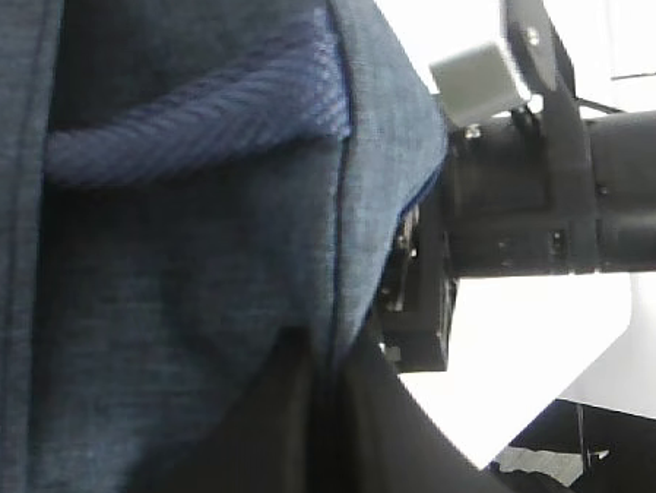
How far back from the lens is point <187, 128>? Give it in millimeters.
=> about 108 mm
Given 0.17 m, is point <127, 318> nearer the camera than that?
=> yep
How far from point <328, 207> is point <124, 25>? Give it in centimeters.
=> about 5.0 cm
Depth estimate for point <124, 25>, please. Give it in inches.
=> about 4.8 in
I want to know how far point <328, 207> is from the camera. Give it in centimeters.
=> about 10.6 cm
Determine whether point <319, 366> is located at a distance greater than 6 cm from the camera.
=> yep
